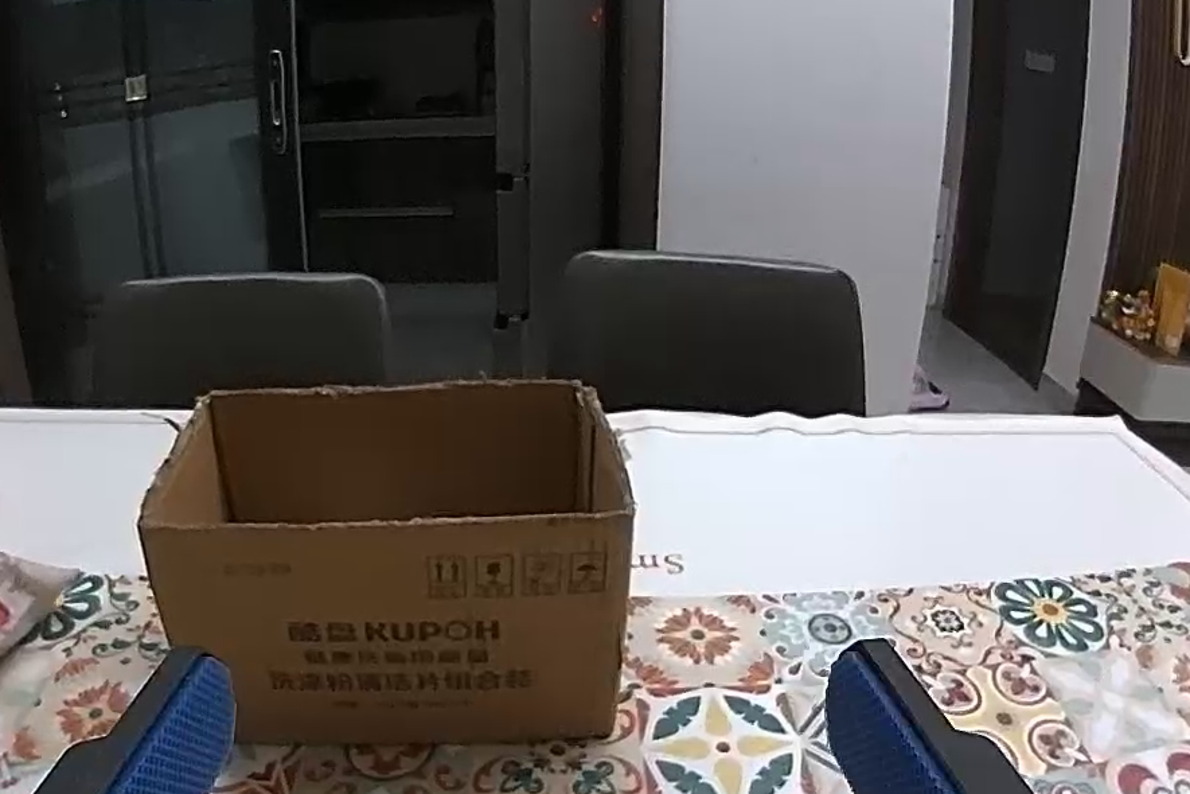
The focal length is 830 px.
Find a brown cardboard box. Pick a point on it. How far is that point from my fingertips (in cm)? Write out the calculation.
Where the fingertips would meet: at (533, 653), depth ≈ 12.9 cm
Brown cardboard box: at (405, 564), depth ≈ 36.2 cm
Ahead = object depth - fingertip depth = 36.2 - 12.9 = 23.3 cm
Right of the fingertips ≈ -5.5 cm
Down from the fingertips ≈ 2.5 cm
Straight-line distance = √(ahead² + right² + down²) = √(23.3² + (-5.5)² + 2.5²) = 24.1 cm
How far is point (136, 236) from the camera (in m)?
1.683
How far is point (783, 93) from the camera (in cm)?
142.5
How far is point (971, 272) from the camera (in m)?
3.331
